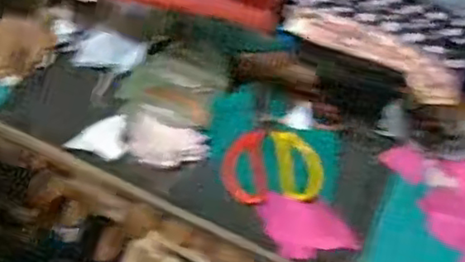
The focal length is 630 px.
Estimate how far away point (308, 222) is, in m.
0.797
